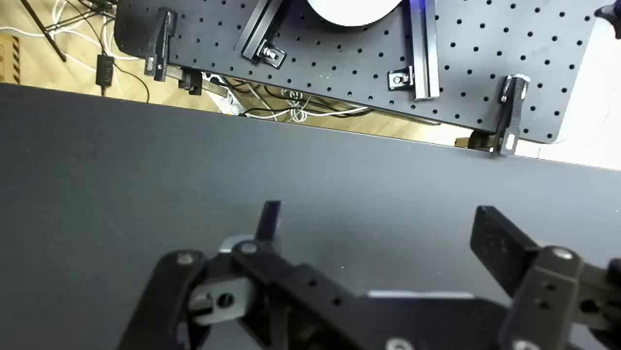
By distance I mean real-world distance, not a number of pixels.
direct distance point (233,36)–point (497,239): 20 in
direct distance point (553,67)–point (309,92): 13 in
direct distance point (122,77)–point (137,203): 52 in
